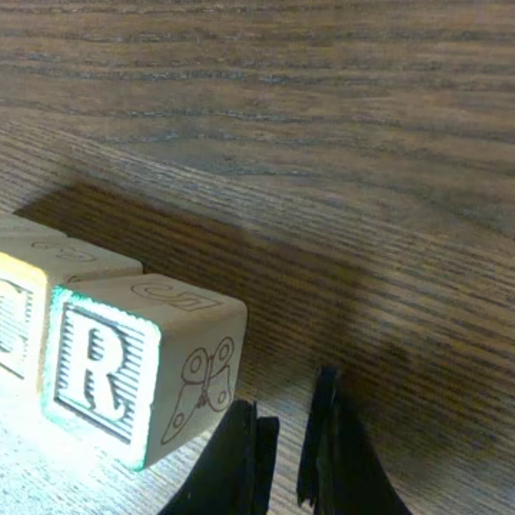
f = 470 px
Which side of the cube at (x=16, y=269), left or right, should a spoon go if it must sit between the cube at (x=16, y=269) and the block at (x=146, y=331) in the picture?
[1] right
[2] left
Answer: 1
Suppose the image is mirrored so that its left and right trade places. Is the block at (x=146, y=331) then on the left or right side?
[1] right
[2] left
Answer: 1
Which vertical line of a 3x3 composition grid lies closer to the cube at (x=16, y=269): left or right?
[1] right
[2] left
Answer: 2
